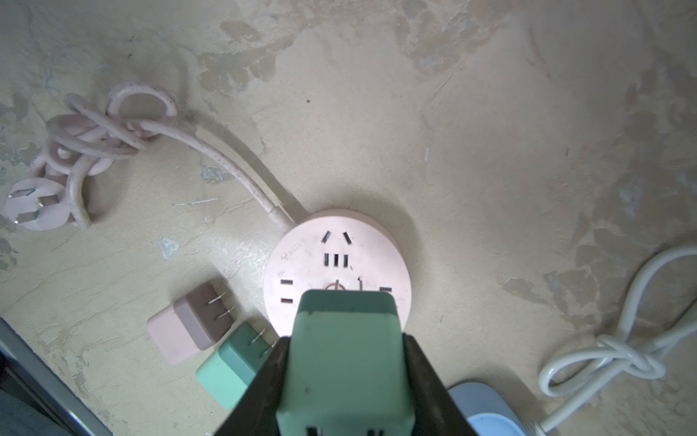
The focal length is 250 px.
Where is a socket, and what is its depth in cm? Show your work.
Position in the image: (339, 251)
Edge pixels: (264, 275), (405, 266)
Size in pixels = √((405 - 264)² + (275 - 266)²) = 141 px
Actual size ≈ 9.4 cm
Depth = focal length · actual size / size in pixels = 250 · 9.4 / 141 = 16.7 cm
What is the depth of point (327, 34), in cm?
16.7
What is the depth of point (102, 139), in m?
0.16
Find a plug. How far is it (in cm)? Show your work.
Position in the image: (194, 321)
Edge pixels: (176, 299), (208, 347)
Size in pixels = √((208 - 176)² + (347 - 299)²) = 58 px
Actual size ≈ 4.0 cm
Depth = focal length · actual size / size in pixels = 250 · 4.0 / 58 = 17.2 cm
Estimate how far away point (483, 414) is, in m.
0.17
